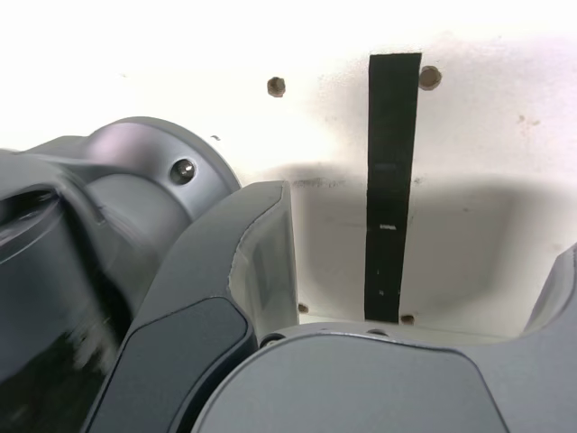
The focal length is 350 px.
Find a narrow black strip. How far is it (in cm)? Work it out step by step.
Position in the image: (389, 180)
Endpoints: (367, 185), (409, 188)
Size in the image = √((409 - 367)² + (188 - 185)²) = 42 px
Real size ≈ 2.0 cm
Depth = focal length × real size / size in the image = 350 × 2.0 / 42 = 16.7 cm
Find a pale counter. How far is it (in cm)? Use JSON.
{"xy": [217, 54], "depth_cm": 15.6}
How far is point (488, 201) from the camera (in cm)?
16.0
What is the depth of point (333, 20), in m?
0.138
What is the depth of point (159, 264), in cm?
15.1
